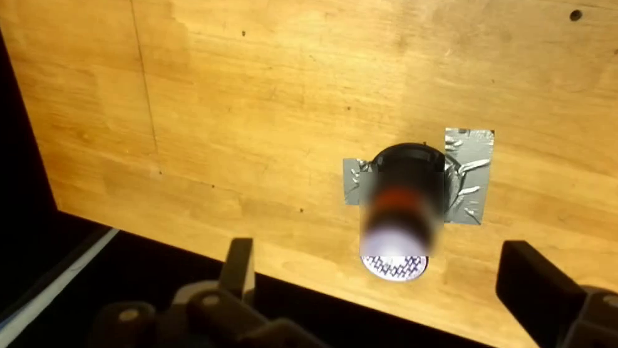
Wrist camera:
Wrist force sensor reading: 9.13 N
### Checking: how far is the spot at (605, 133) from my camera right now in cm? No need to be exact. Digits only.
45

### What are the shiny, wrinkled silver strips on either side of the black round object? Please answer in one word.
Tape

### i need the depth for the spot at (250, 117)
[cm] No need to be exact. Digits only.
57

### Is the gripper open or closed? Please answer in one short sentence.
The gripper is open.

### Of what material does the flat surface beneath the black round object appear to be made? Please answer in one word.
Wood

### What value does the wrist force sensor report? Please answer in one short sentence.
The wrist force sensor reports 9.13 N.

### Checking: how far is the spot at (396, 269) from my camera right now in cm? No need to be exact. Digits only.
45

